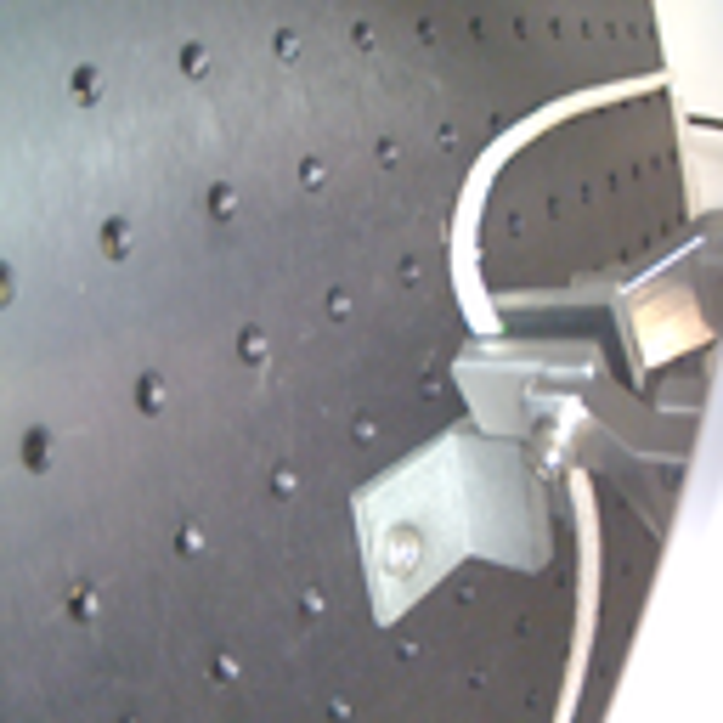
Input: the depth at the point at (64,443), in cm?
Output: About 11 centimetres
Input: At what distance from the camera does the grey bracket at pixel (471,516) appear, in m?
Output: About 0.17 metres
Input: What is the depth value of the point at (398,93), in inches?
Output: About 6 inches
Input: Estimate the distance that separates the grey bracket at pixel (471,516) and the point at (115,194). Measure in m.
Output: About 0.11 metres
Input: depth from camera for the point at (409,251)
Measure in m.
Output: About 0.16 metres
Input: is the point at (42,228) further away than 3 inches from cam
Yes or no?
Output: Yes
